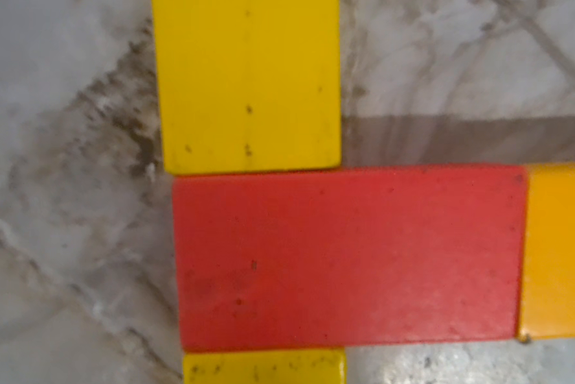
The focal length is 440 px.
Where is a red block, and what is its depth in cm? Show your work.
Location: (366, 255)
Edges: (176, 265), (521, 250)
Apparent size = √((521 − 176)² + (265 − 250)²) = 345 px
Physical size ≈ 6.0 cm
Distance = focal length × physical size / apparent size = 440 × 6.0 / 345 = 7.7 cm
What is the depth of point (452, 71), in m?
0.086
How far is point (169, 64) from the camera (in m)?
0.071
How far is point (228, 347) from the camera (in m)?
0.078
